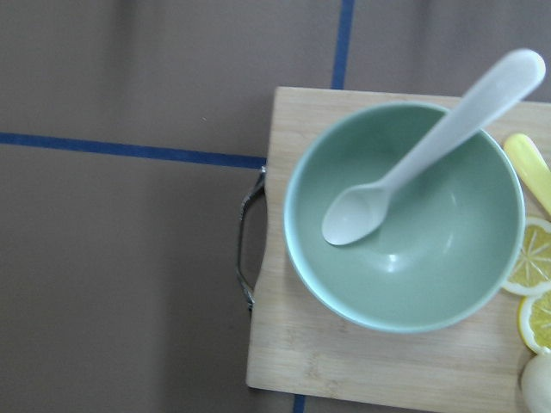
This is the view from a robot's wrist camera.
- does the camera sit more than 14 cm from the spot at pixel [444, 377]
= yes
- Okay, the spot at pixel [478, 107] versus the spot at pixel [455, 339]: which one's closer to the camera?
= spot at pixel [478, 107]
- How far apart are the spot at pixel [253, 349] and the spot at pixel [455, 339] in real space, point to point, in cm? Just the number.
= 15.6
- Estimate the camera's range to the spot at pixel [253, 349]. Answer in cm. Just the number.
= 31.7
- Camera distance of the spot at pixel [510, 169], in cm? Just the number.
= 22.5
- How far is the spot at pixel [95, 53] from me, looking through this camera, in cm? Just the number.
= 34.0
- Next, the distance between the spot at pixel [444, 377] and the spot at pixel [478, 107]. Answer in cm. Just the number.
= 20.7
